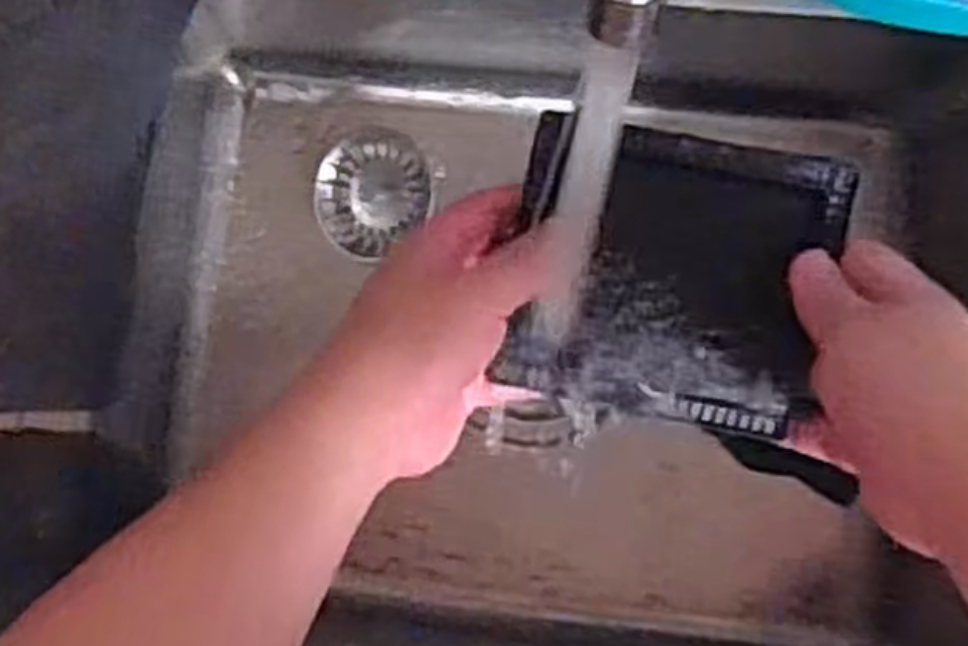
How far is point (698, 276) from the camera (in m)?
0.475
